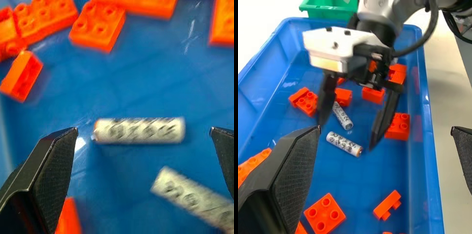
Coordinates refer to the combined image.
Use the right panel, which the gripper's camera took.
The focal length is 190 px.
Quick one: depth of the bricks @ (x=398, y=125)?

23.4 centimetres

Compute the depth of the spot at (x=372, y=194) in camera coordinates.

20.2 centimetres

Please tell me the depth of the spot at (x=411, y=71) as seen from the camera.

28.1 centimetres

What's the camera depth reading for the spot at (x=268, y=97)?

28.7 centimetres

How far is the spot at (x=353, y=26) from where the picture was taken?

21.9 centimetres

